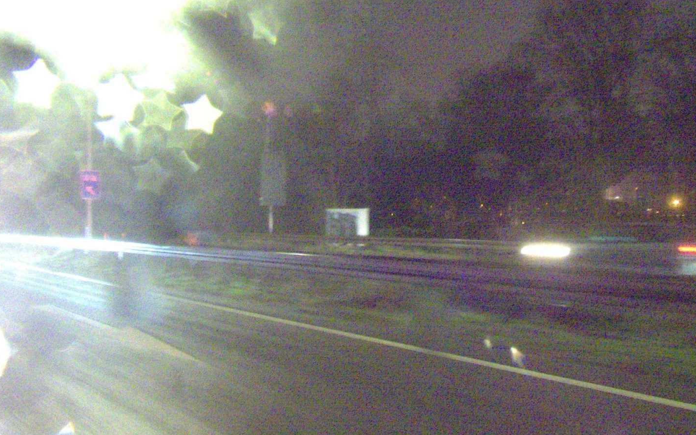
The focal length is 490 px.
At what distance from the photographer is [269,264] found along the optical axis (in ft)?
29.9

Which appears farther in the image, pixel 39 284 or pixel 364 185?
pixel 364 185

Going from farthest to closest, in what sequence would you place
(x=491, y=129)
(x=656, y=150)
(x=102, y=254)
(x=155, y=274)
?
(x=491, y=129)
(x=656, y=150)
(x=102, y=254)
(x=155, y=274)

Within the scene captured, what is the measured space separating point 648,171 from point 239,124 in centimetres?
2605

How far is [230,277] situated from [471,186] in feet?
96.1

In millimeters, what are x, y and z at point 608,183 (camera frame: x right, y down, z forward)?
(10163, -1305, 18909)

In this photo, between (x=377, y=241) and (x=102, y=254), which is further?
(x=377, y=241)

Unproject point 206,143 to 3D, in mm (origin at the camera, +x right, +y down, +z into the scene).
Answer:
(-10990, -5552, 37682)

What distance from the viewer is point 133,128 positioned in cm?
4774

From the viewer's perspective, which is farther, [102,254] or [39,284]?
[102,254]

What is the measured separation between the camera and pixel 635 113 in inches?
800

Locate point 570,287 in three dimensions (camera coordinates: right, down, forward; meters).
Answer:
(2.56, 0.78, 5.62)

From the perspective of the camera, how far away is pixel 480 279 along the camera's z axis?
6.32 m

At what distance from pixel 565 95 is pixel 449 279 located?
66.3 ft

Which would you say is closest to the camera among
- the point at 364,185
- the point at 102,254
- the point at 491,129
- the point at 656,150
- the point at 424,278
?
the point at 424,278

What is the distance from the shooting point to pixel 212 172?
118 ft

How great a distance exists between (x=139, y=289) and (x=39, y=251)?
11230 mm

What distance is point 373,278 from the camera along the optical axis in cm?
747

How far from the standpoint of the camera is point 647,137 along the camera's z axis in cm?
2021

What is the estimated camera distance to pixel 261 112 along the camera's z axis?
69.6m

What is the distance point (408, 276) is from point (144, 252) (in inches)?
319

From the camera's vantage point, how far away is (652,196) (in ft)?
58.5

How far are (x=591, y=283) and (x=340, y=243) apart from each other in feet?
56.2
